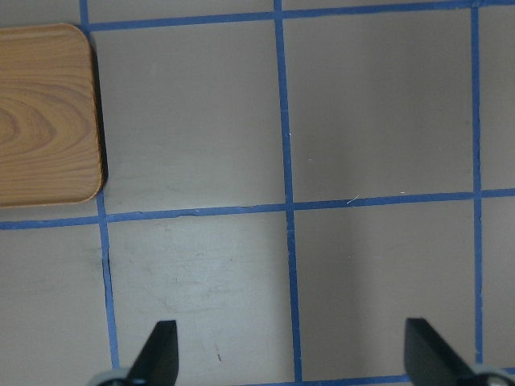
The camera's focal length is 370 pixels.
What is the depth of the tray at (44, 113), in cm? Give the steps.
Real span ≈ 22.1 cm
Edges: (43, 26), (54, 203)
Apparent span = √((54 - 43)² + (203 - 26)²) = 177 px
Distance from the camera = focal length · real span / apparent span = 370 · 22.1 / 177 = 46.2 cm
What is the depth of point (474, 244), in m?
0.480
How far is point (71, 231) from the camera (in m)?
0.480
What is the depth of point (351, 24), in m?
0.461
